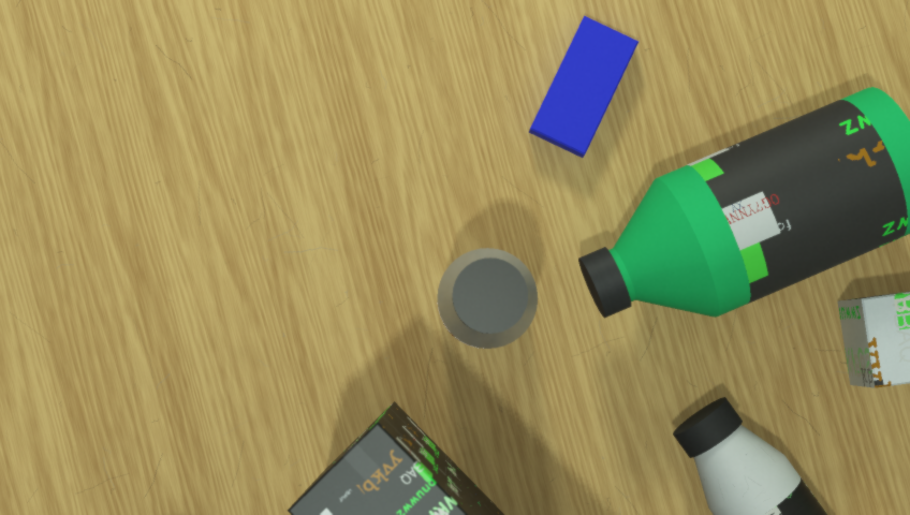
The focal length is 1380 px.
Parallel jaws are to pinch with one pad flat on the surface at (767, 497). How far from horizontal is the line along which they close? 87 deg
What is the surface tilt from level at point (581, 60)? 0 deg
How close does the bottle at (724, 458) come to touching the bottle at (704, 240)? 4cm
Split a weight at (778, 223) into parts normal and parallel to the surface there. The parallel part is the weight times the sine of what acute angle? 10 deg
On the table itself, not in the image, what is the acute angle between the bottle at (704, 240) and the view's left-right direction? 23 deg
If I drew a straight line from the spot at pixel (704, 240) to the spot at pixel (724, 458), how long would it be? 10cm
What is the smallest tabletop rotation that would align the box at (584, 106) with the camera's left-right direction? 64 deg
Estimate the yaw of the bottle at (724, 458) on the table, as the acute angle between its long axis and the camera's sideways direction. 54 deg
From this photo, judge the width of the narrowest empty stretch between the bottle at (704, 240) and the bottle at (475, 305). 3cm
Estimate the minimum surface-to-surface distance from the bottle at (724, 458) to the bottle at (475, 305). 9cm
